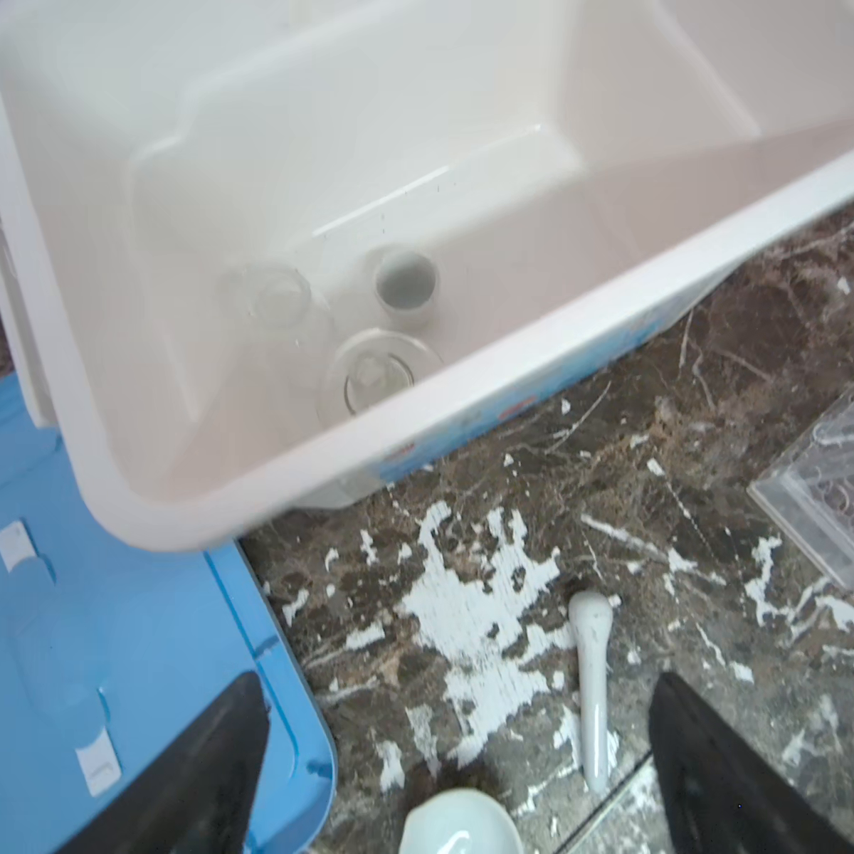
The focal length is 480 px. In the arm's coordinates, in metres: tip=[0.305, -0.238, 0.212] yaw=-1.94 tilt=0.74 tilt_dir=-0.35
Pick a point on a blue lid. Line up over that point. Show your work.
Blue lid: pixel (13, 650)
Going straight down, the gripper lands at: (456, 614)
Error right in the picture ≈ -0.271 m
Error up in the picture ≈ -0.018 m
Picture right, in the arm's axes = (cos(yaw), sin(yaw)) = (cos(-1.94), sin(-1.94)) = (-0.361, -0.933)
Picture up, in the arm's axes = (-sin(yaw), cos(yaw)) = (0.933, -0.361)
Move = error right * picture right + error up * picture up = -0.271 * (-0.361, -0.933) + (-0.018) * (0.933, -0.361) = (0.081, 0.259) m
New position = tip + move = (0.305, -0.238) + (0.081, 0.259) = (0.386, 0.021) m
Distance to move = sqrt(0.081^2 + 0.259^2) = 0.271 m
Already lined up (within 0.02 m)? 0.271 >= 0.02, so no
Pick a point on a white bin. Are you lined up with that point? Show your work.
White bin: pixel (582, 149)
Going straight down, the gripper lands at: (456, 614)
Error right in the picture ≈ 0.099 m
Error up in the picture ≈ 0.311 m
Picture right, in the arm's axes = (cos(yaw), sin(yaw)) = (cos(-1.94), sin(-1.94)) = (-0.361, -0.933)
Picture up, in the arm's axes = (-sin(yaw), cos(yaw)) = (0.933, -0.361)
Move = error right * picture right + error up * picture up = 0.099 * (-0.361, -0.933) + 0.311 * (0.933, -0.361) = (0.254, -0.205) m
New position = tip + move = (0.305, -0.238) + (0.254, -0.205) = (0.559, -0.443) m
Distance to move = sqrt(0.254^2 + (-0.205)^2) = 0.326 m
Lined up (within 0.02 m)? 0.326 >= 0.02, so no
